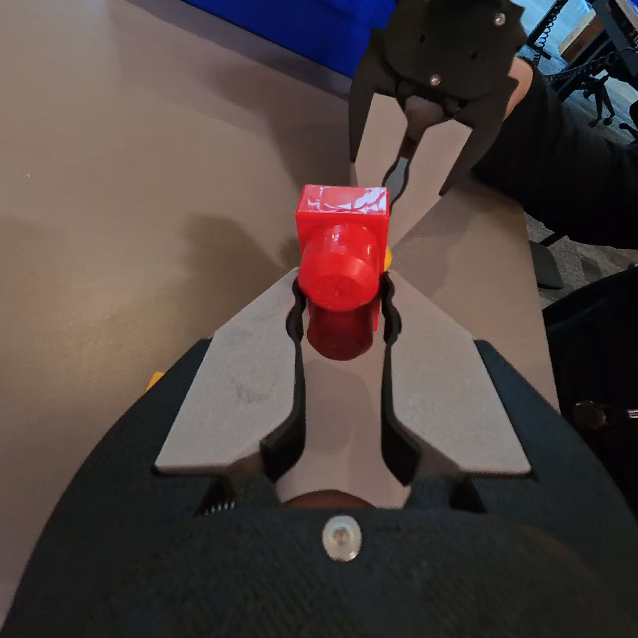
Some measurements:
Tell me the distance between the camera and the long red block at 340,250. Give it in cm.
~10.1 cm.

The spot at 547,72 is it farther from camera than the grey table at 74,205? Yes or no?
Yes.

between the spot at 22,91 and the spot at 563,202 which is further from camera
The spot at 563,202.

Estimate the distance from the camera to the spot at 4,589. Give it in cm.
~13.4 cm.

